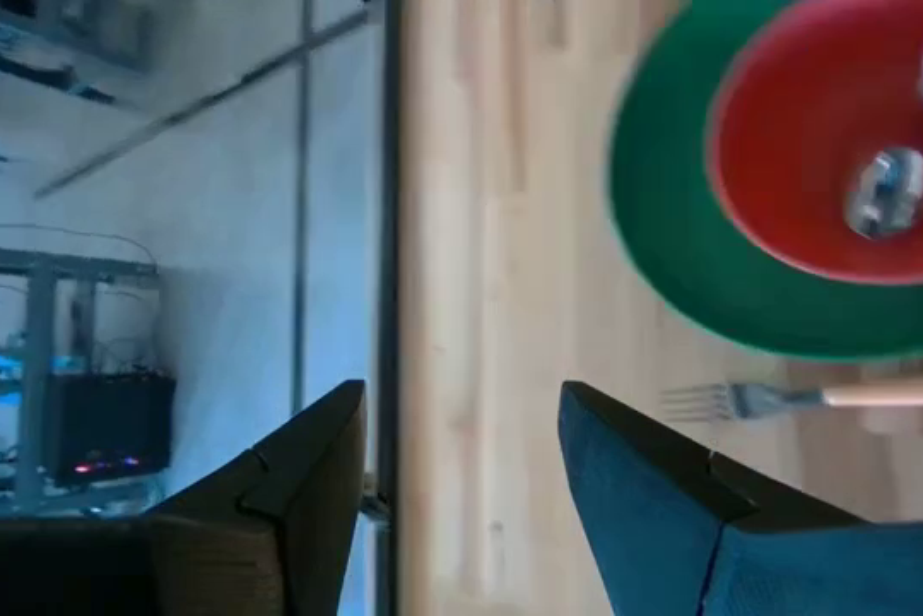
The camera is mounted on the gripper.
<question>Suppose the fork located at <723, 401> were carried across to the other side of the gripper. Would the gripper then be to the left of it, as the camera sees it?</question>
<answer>no</answer>
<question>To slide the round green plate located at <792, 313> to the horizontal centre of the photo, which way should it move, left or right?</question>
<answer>left</answer>
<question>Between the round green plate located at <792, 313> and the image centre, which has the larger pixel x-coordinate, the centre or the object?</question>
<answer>the object</answer>
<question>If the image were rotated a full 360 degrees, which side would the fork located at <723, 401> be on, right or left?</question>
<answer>right</answer>
